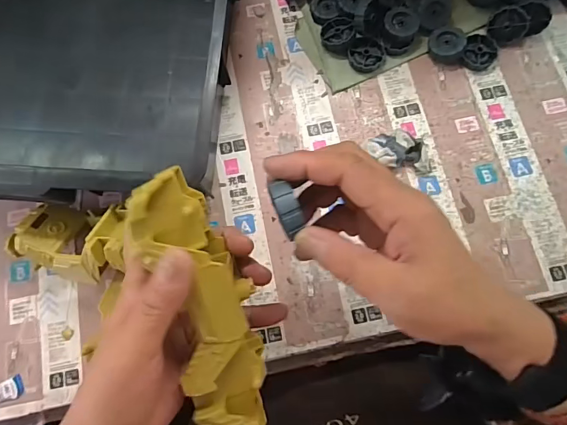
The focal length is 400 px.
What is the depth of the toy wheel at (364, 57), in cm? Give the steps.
Edge pixels: (347, 55), (386, 55)
Actual size ≈ 4.3 cm
Apparent size = 386 − 347 = 39 px
Depth = focal length × actual size / apparent size = 400 × 4.3 / 39 = 44.1 cm
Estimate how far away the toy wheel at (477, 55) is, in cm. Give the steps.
Edge pixels: (480, 33), (480, 72)
Actual size ≈ 4.3 cm
Apparent size = 72 − 33 = 39 px
Depth = focal length × actual size / apparent size = 400 × 4.3 / 39 = 44.1 cm
